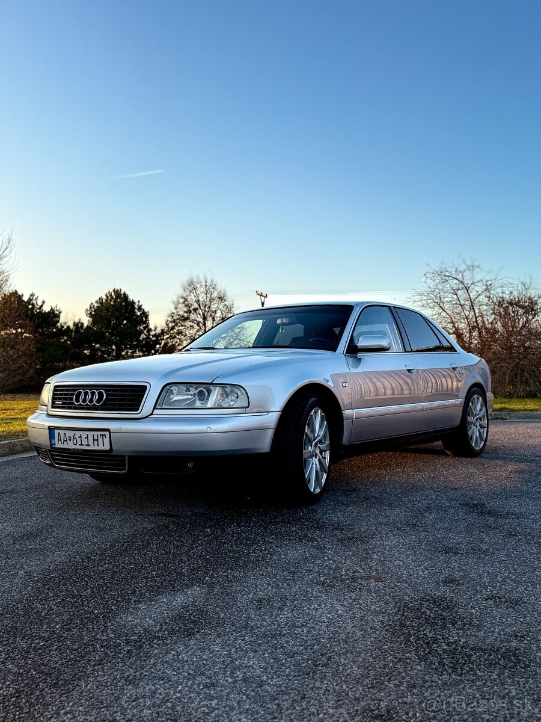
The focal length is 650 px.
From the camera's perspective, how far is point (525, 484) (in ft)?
17.7

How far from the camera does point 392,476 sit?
584 cm

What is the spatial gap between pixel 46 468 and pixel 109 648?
169 inches

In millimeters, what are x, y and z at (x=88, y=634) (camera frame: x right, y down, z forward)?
(-706, 1060, 2512)

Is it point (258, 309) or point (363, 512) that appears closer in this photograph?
point (363, 512)

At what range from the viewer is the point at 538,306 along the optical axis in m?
19.8

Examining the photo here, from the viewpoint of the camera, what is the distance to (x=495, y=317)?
66.7 feet

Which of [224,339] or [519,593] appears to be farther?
[224,339]

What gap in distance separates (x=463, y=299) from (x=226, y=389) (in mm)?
18325

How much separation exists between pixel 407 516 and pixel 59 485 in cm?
297

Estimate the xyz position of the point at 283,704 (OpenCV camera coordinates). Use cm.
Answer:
(4, 104, 197)

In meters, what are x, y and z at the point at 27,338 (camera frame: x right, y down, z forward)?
(-13.00, -1.21, 34.69)

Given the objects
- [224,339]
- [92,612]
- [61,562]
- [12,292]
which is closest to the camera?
[92,612]

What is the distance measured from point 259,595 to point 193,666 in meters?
0.70

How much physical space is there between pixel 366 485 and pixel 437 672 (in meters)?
3.26

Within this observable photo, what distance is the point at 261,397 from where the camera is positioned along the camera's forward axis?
4238 mm

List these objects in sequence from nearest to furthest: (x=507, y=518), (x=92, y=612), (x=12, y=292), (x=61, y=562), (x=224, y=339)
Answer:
(x=92, y=612), (x=61, y=562), (x=507, y=518), (x=224, y=339), (x=12, y=292)

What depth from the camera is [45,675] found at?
7.18 ft

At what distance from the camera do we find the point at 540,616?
8.66ft

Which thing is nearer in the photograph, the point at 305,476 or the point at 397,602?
the point at 397,602

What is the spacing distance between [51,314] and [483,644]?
47600mm

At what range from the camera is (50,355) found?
142 ft

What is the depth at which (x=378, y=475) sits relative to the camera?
19.2 ft
